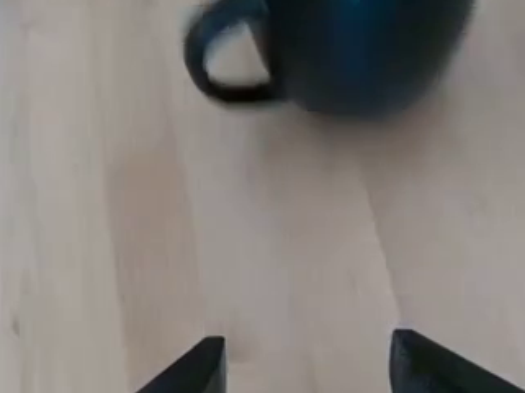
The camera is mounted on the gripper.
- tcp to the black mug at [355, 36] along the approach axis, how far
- 13.6cm
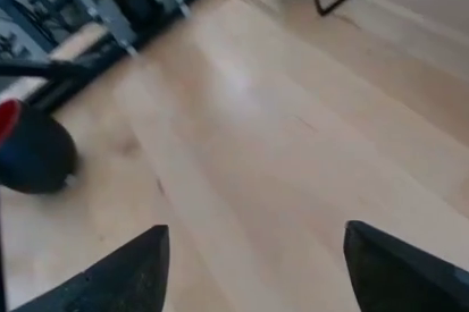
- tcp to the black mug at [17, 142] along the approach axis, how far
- 31.1cm
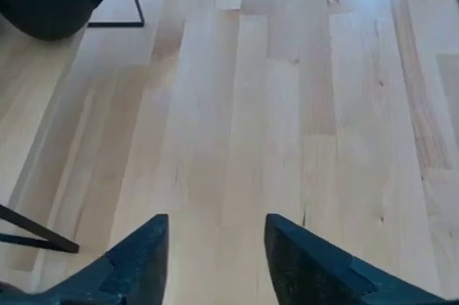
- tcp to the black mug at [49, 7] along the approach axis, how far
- 26.6cm
